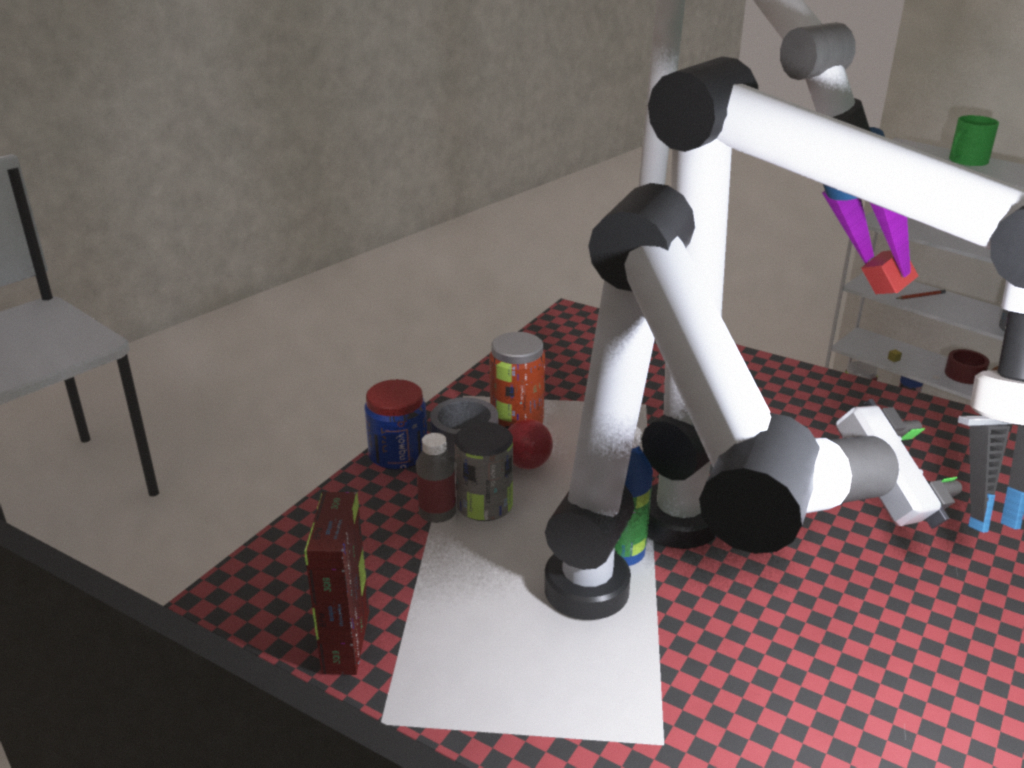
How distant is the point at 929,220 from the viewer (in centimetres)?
92.2

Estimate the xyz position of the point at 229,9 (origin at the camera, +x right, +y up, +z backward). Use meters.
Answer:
(-0.930, 1.232, -3.218)

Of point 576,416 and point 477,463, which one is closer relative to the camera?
point 477,463

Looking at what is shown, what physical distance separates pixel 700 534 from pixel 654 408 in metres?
0.33

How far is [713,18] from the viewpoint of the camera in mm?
5352

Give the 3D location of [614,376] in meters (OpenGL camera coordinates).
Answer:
(0.100, 0.007, -0.954)

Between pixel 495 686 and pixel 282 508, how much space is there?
1672mm

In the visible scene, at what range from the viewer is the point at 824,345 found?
3.36m

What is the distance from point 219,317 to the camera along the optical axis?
354.0 cm

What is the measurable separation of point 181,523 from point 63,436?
24.17 inches

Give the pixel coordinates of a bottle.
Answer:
[436, 480]

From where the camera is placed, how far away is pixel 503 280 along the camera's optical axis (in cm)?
381.2

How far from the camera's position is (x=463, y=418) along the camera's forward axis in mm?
1435

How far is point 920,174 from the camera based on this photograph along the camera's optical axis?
0.91 meters

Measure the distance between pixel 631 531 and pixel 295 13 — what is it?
282.9cm

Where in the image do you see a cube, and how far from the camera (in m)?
(886, 274), 1.177 m

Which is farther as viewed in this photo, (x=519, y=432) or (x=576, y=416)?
(x=576, y=416)

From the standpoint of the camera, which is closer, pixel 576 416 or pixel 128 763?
pixel 128 763

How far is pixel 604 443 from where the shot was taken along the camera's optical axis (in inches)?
39.30
